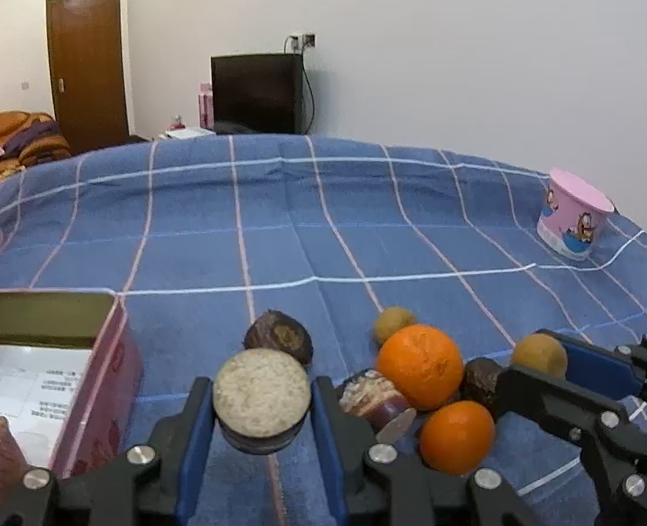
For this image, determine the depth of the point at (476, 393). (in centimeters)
16.3 cm.
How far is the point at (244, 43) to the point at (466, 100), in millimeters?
1409 mm.
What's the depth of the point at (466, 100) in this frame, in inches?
42.3 in.
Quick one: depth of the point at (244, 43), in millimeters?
1805 mm.
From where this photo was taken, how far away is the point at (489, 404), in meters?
0.156 m.
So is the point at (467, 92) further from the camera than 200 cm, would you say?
No.
